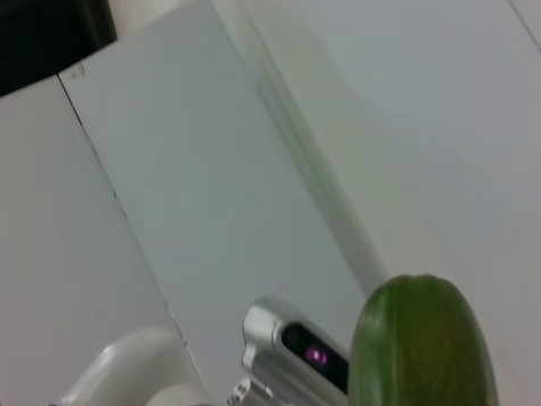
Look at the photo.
which one is more distant pixel (x=20, y=109) or pixel (x=334, y=141) -> I'd go with pixel (x=20, y=109).
nearer the camera? pixel (x=486, y=314) or pixel (x=259, y=263) -> Pixel (x=486, y=314) is closest.
In three-dimensional space, how far apart are pixel (x=131, y=243) and pixel (x=334, y=141), in m? -> My estimate is 0.50 metres.
How far back from the lens is pixel (x=525, y=80), in m? -> 0.59 metres from the camera.
